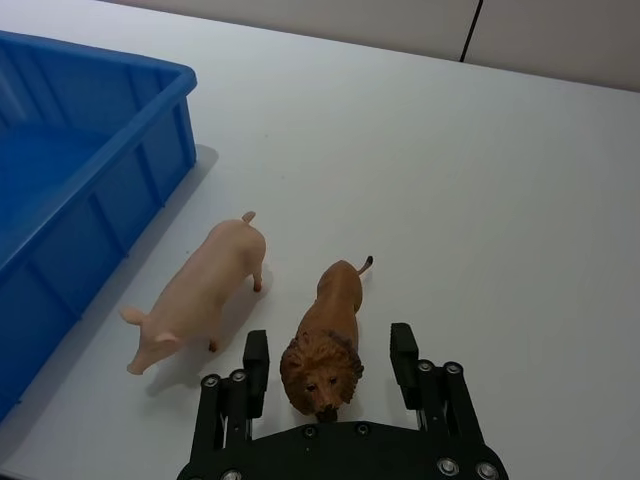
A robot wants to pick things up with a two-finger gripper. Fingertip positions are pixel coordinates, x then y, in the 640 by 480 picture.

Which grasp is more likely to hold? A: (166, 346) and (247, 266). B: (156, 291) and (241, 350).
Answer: B

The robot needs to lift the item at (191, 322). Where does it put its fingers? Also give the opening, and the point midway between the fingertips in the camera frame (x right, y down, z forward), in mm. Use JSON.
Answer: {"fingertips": [[174, 272], [250, 337]], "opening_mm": 61, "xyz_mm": [-58, 34, 211]}

